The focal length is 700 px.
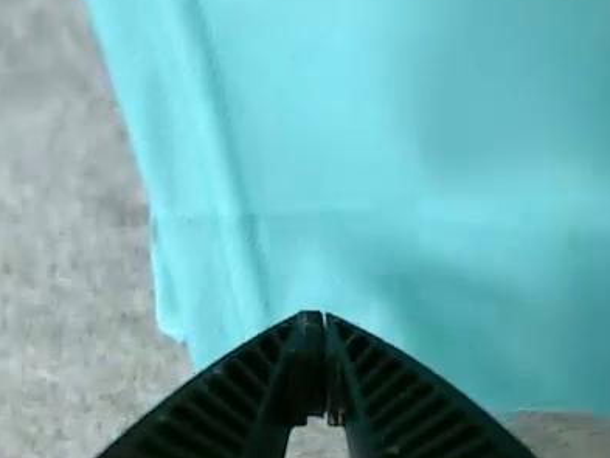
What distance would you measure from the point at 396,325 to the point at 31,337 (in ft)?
0.301

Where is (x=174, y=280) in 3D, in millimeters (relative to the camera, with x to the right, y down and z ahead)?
(-31, 12, 169)

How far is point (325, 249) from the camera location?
0.164 m

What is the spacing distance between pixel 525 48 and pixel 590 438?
116 mm

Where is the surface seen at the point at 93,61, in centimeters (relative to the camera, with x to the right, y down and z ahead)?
(-4.0, -3.2, 13.7)

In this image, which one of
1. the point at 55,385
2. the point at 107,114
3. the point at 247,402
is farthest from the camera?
the point at 55,385

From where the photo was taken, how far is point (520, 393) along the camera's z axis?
183 mm

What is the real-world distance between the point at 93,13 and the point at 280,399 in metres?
0.077

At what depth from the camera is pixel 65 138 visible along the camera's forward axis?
0.485 ft

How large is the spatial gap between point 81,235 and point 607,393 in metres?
0.136

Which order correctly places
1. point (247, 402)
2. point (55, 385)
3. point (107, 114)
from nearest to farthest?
point (247, 402) < point (107, 114) < point (55, 385)

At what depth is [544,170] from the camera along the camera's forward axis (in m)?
0.146

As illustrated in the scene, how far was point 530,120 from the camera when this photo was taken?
0.457 ft

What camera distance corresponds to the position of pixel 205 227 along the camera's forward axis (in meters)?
0.162

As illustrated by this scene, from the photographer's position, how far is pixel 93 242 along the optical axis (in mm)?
164

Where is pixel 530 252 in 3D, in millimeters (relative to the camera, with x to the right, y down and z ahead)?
(51, 5, 158)

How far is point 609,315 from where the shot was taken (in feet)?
0.544

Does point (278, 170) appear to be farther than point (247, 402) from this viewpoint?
Yes

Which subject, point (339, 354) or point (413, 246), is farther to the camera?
point (413, 246)

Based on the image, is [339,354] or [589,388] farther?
[589,388]

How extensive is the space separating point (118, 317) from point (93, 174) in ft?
0.136

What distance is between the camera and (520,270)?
0.529ft
